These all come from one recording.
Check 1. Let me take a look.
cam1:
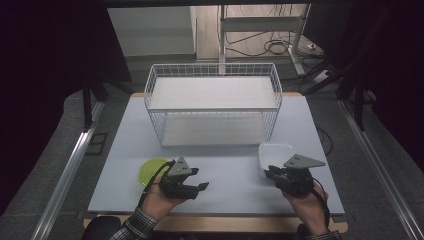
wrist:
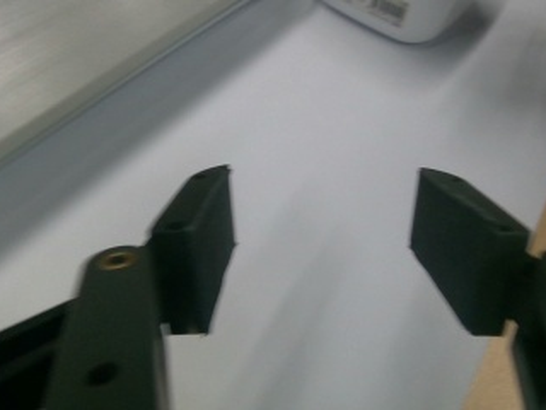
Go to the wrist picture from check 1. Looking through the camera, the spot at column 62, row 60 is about 222 millimeters away.
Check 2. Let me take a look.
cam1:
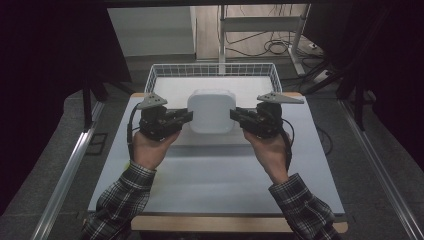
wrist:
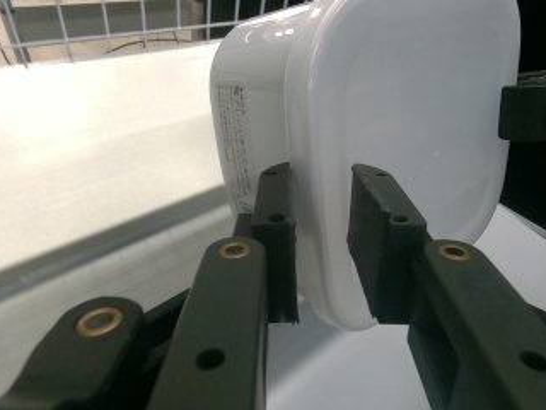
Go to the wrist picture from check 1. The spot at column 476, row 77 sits 250 millimeters from the camera.
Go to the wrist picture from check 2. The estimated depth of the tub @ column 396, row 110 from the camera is 130 millimeters.
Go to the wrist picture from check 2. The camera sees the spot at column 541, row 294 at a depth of 418 millimeters.
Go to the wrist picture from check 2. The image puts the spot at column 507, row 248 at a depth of 467 millimeters.
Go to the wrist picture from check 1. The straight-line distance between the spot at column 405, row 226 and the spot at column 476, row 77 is 140 millimeters.
